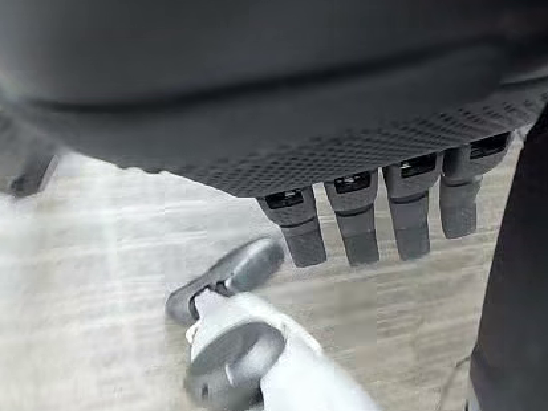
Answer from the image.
1. Pixel (170, 375) further away than pixel (198, 151)? Reply YES or NO.
YES.
2. I need to know which of pixel (270, 3) and pixel (422, 141) is farther from the camera.
pixel (422, 141)
3. hey which is further back, pixel (524, 102) or pixel (304, 284)
pixel (304, 284)
